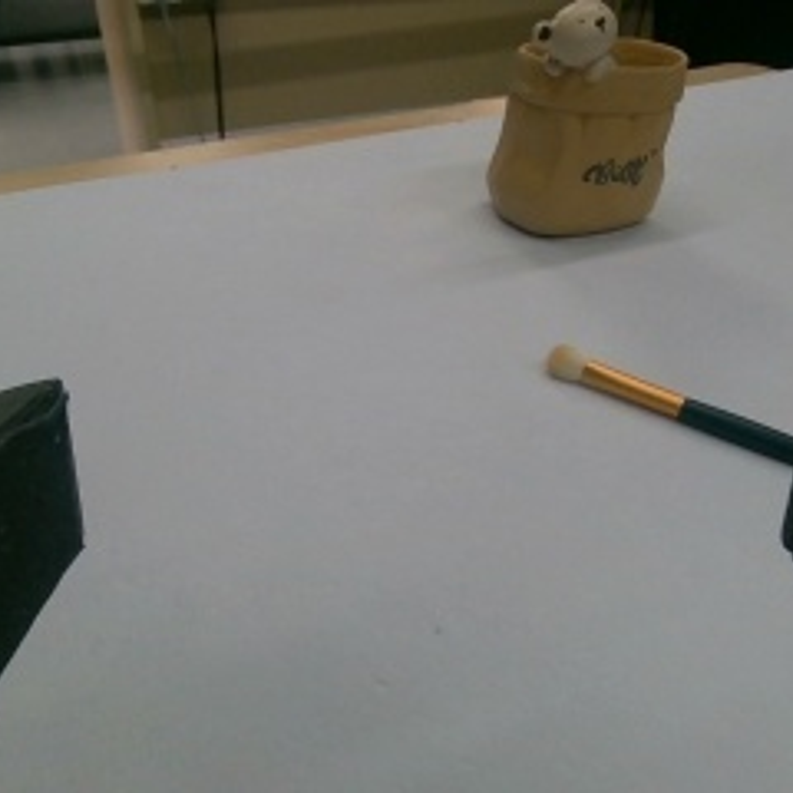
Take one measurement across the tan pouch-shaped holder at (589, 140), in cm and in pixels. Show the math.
Real size ≈ 7.5 cm
Opposite edges: (508, 103), (665, 142)
Size in pixels = √((665 - 508)² + (142 - 103)²) = 162 px
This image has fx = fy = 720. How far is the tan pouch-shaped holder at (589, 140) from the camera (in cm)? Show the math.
Depth = focal length × real size / size in pixels = 720 × 7.5 / 162 = 33.3 cm
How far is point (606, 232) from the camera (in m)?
0.354
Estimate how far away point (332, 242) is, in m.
0.348
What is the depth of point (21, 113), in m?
2.945
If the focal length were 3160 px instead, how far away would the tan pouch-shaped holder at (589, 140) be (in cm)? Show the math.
Depth = focal length × real size / size in pixels = 3160 × 7.5 / 162 = 146.3 cm
